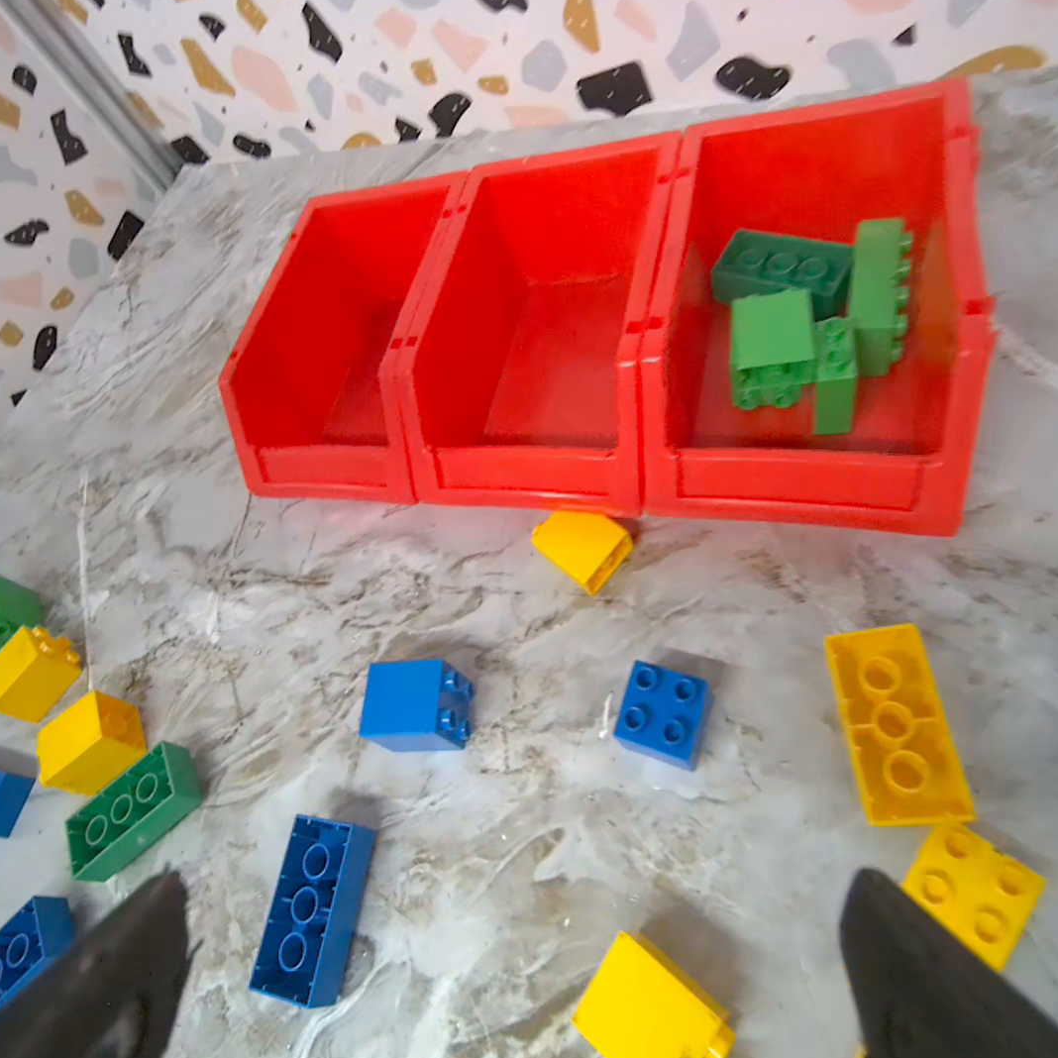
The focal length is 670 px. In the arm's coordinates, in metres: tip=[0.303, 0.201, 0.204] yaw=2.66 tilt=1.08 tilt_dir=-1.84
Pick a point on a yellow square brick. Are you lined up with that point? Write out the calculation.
Yellow square brick: pixel (974, 892)
Where the gripper would land if it went straight down: (695, 954)
Offset right in the picture ≈ 0.093 m
Offset up in the picture ≈ 0.014 m
Picture right, in the arm's axes = (cos(yaw), sin(yaw)) = (cos(2.66), sin(2.66)) = (-0.886, 0.463)
Picture up, in the arm's axes = (-sin(yaw), cos(yaw)) = (-0.463, -0.886)
Move = offset right × picture right + offset up × picture up = 0.093 × (-0.886, 0.463) + 0.014 × (-0.463, -0.886) = (-0.089, 0.031) m
Goal = tip + move = (0.303, 0.201) + (-0.089, 0.031) = (0.214, 0.232) m
Length of the move = √((-0.089)² + 0.031²) = 0.094 m
Lined up (within 0.02 m)? 0.094 ≥ 0.02, so no
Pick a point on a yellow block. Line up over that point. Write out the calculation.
Yellow block: pixel (655, 1020)
Where the gripper would land if it went straight down: (695, 954)
Offset right in the picture ≈ -0.011 m
Offset up in the picture ≈ -0.018 m
Picture right, in the arm's axes = (cos(yaw), sin(yaw)) = (cos(2.66), sin(2.66)) = (-0.886, 0.463)
Picture up, in the arm's axes = (-sin(yaw), cos(yaw)) = (-0.463, -0.886)
Move = offset right × picture right + offset up × picture up = -0.011 × (-0.886, 0.463) + (-0.018) × (-0.463, -0.886) = (0.018, 0.011) m
Goal = tip + move = (0.303, 0.201) + (0.018, 0.011) = (0.321, 0.212) m
Length of the move = √(0.018² + 0.011²) = 0.021 m
Lined up before moving (within 0.02 m)? 0.021 ≥ 0.02, so no
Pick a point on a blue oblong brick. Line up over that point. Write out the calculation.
Blue oblong brick: pixel (313, 911)
Where the gripper would land if it went straight down: (695, 954)
Offset right in the picture ≈ -0.159 m
Offset up in the picture ≈ 0.017 m
Picture right, in the arm's axes = (cos(yaw), sin(yaw)) = (cos(2.66), sin(2.66)) = (-0.886, 0.463)
Picture up, in the arm's axes = (-sin(yaw), cos(yaw)) = (-0.463, -0.886)
Move = offset right × picture right + offset up × picture up = -0.159 × (-0.886, 0.463) + 0.017 × (-0.463, -0.886) = (0.133, -0.089) m
Goal = tip + move = (0.303, 0.201) + (0.133, -0.089) = (0.436, 0.112) m
Length of the move = √(0.133² + (-0.089)²) = 0.160 m
Lined up before moving (within 0.02 m)? 0.160 ≥ 0.02, so no
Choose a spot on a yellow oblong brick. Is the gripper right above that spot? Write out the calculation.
Yellow oblong brick: pixel (898, 728)
Where the gripper would land if it went straight down: (695, 954)
Offset right in the picture ≈ 0.083 m
Offset up in the picture ≈ 0.061 m
Picture right, in the arm's axes = (cos(yaw), sin(yaw)) = (cos(2.66), sin(2.66)) = (-0.886, 0.463)
Picture up, in the arm's axes = (-sin(yaw), cos(yaw)) = (-0.463, -0.886)
Move = offset right × picture right + offset up × picture up = 0.083 × (-0.886, 0.463) + 0.061 × (-0.463, -0.886) = (-0.102, -0.016) m
Goal = tip + move = (0.303, 0.201) + (-0.102, -0.016) = (0.201, 0.185) m
Length of the move = √((-0.102)² + (-0.016)²) = 0.103 m
Lined up (within 0.02 m)? 0.103 ≥ 0.02, so no
